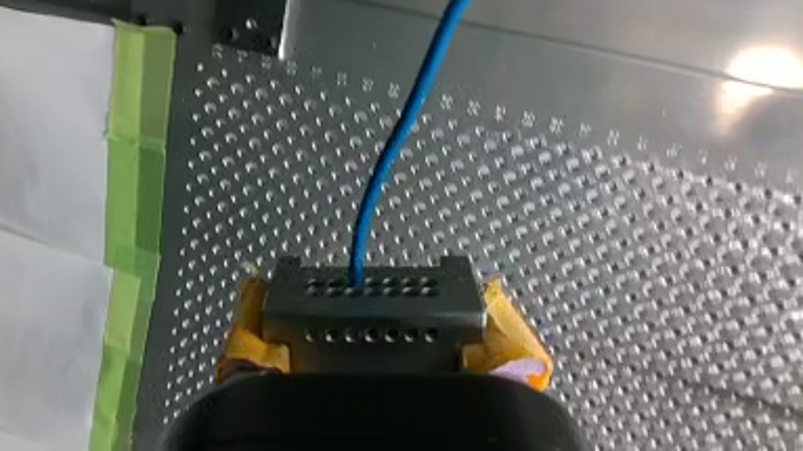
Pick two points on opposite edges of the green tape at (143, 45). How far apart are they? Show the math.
True size ≈ 4.9 cm
Edges: (108, 237), (161, 240)
Apparent size = √((161 − 108)² + (240 − 237)²) = 53 px
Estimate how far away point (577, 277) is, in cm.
48.5
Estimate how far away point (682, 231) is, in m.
0.459
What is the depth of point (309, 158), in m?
0.498
